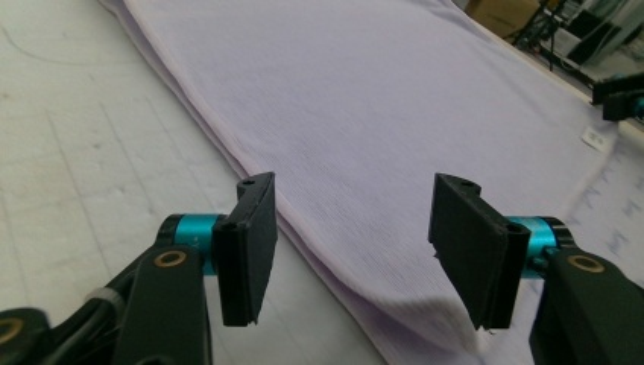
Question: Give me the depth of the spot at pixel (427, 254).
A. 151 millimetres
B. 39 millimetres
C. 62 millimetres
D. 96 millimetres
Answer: A

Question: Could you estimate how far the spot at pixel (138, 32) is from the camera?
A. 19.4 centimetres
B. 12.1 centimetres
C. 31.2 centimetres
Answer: A

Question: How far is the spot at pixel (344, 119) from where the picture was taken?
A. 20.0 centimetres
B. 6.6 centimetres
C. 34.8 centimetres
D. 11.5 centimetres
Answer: A

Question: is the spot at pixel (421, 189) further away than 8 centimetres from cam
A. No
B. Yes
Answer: B

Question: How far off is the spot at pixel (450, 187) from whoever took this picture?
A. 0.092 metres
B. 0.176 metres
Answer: A

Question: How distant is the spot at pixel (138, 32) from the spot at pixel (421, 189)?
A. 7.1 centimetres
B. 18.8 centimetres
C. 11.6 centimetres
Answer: B

